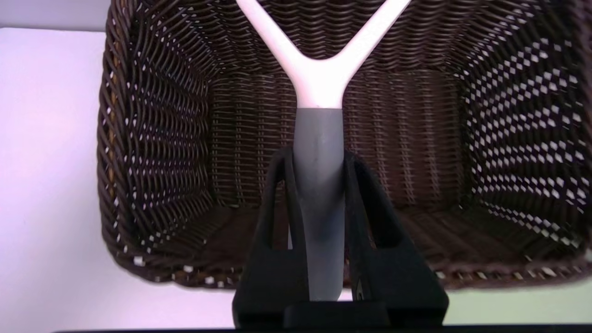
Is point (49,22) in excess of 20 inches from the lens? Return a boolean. False
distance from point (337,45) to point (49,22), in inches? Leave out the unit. 11.8
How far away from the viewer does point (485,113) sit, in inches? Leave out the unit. 9.5
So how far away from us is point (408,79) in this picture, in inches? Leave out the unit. 10.6
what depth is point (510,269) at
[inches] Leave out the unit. 6.5
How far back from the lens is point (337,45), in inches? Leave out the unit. 9.6
